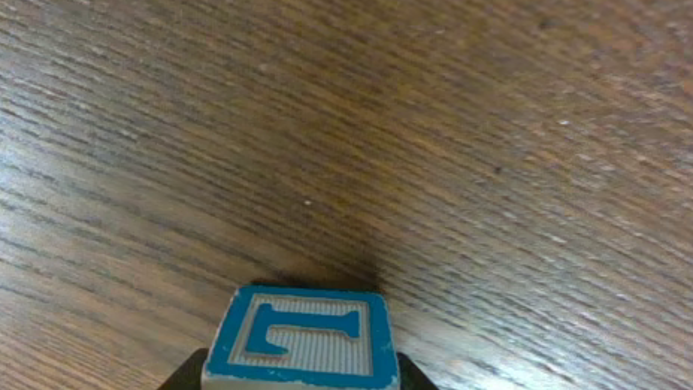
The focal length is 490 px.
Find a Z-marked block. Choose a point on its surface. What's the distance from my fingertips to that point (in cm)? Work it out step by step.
Where the fingertips would meet: pixel (296, 375), depth: about 9.5 cm
Z-marked block: pixel (299, 372), depth: about 7.7 cm
Ahead = object depth - fingertip depth = 7.7 - 9.5 = -1.8 cm
Right of the fingertips: about 0.1 cm
Down from the fingertips: about -0.7 cm
Straight-line distance = sqrt(ahead^2 + right^2 + down^2) = sqrt((-1.8)^2 + 0.1^2 + (-0.7)^2) = 1.9 cm
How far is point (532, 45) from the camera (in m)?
0.082
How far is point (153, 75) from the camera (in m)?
0.090
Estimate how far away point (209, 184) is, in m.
0.095
